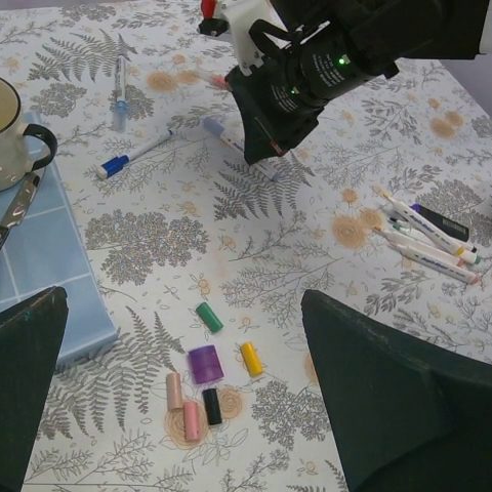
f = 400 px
Input: Edge to edge, how wide is the purple cap seen at x=203, y=359, in centimeters?
Output: 2.5
Input: Which one is more distant from the lens: the black cap seen at x=210, y=397 or the white pen seen at x=408, y=251?
Output: white pen
Input: Tell me the distance from the camera to the pink cap seen at x=192, y=420. Report lengths in centimeters.
Output: 34.4
Input: How far away does the purple cap seen at x=203, y=359 sit from the point where this was shot, in centimeters?
Output: 36.6
